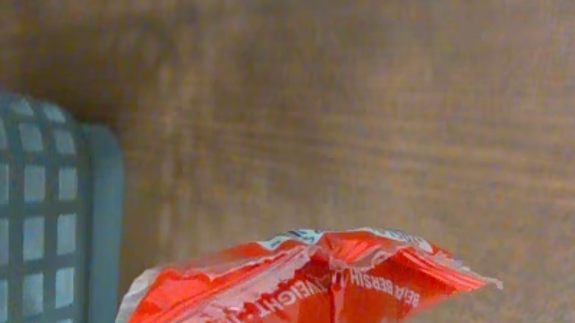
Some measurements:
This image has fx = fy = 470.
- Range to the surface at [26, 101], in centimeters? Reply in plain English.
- The z-distance from the camera to the surface at [26, 101] is 29.8 cm.
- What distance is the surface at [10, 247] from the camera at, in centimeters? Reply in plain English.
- The depth of the surface at [10, 247] is 27.3 cm.
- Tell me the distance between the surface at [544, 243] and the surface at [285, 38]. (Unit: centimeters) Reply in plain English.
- A straight line from the surface at [544, 243] to the surface at [285, 38] would be 16.7 cm long.
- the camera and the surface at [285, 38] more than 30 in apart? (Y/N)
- N.
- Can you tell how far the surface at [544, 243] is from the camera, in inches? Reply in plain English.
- The depth of the surface at [544, 243] is 7.3 in.
